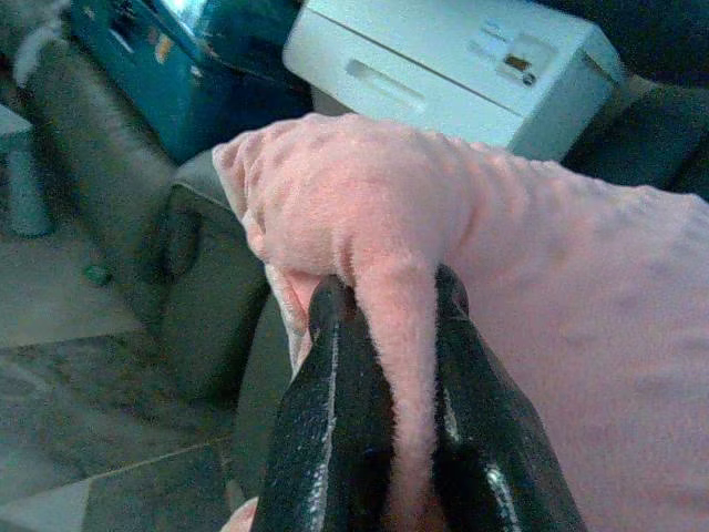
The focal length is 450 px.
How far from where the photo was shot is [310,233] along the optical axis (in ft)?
0.290

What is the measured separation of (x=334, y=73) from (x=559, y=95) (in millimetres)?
268

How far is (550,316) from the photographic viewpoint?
0.119 m

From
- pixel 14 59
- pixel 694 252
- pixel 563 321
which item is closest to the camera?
pixel 563 321

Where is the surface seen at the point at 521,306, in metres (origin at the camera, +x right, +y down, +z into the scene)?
(0.043, 0.010, 0.119)

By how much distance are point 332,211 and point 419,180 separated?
2.3 cm

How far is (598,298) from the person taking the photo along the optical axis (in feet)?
0.412

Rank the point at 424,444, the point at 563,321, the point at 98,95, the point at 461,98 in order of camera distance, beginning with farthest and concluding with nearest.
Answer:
the point at 98,95 → the point at 461,98 → the point at 563,321 → the point at 424,444

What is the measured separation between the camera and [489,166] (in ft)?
0.481

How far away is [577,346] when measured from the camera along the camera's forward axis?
114mm

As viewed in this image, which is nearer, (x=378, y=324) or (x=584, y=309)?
(x=378, y=324)

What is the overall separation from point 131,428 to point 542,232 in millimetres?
913

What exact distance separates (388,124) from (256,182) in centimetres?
4.1

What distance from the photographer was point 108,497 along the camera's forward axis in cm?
75.9

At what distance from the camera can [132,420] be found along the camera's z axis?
0.852m

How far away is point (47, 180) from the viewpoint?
1.017 metres

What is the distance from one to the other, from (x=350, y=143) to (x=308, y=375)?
0.196ft

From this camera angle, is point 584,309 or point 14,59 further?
point 14,59

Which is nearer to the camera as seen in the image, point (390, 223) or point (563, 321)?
point (390, 223)

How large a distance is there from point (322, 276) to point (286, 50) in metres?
0.592

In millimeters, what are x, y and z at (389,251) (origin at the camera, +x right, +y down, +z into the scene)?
(5, -3, 74)

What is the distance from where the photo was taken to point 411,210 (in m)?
0.084

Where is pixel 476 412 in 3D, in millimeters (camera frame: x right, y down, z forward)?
(15, 19, 59)
